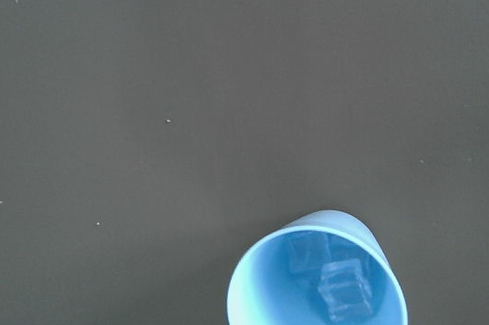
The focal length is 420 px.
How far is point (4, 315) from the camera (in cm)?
33.8
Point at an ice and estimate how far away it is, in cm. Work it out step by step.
Location: (344, 287)
Edge pixels: (339, 261), (350, 318)
Span in pixels = √((350 - 339)² + (318 - 261)²) = 58 px
Actual span ≈ 3.3 cm
Distance from the camera = focal length · actual span / span in pixels = 420 · 3.3 / 58 = 23.9 cm
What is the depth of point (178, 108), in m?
0.290
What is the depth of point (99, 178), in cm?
30.9
